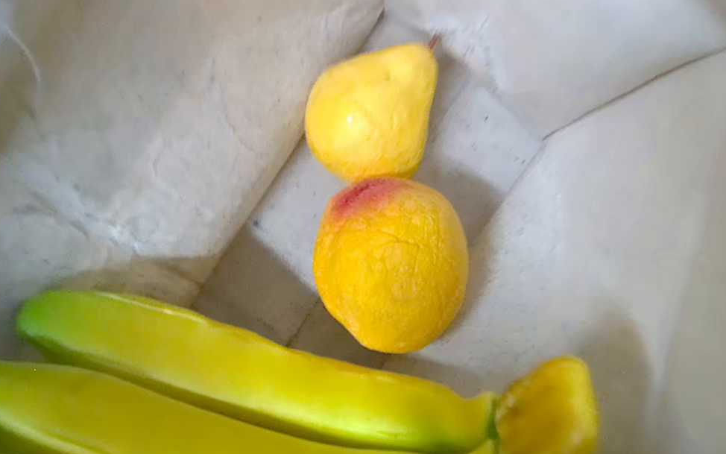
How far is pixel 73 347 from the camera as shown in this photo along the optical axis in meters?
0.16

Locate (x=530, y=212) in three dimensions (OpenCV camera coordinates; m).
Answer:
(0.078, -0.006, 0.225)

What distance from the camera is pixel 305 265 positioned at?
248 mm

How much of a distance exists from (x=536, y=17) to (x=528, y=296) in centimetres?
10.2

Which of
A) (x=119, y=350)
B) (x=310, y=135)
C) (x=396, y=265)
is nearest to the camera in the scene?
(x=119, y=350)

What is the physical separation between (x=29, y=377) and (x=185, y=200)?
0.08m

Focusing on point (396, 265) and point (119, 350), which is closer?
point (119, 350)

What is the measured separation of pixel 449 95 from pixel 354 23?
0.06 meters

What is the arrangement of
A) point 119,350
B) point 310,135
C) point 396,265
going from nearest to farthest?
point 119,350 → point 396,265 → point 310,135

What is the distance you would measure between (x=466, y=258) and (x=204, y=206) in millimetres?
112

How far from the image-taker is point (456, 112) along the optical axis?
26.0cm

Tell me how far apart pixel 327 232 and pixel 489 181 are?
0.309 feet

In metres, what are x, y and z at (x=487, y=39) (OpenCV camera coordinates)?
(0.054, -0.073, 0.211)

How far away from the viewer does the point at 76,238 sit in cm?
17.7

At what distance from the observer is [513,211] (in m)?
0.23

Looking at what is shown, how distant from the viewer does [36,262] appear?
0.552 ft

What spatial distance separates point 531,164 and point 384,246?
0.10m

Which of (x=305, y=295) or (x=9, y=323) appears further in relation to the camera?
(x=305, y=295)

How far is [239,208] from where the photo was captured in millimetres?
235

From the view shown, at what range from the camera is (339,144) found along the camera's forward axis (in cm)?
22.1

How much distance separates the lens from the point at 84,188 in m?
0.17

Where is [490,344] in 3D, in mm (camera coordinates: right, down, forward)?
(55, 47, 206)
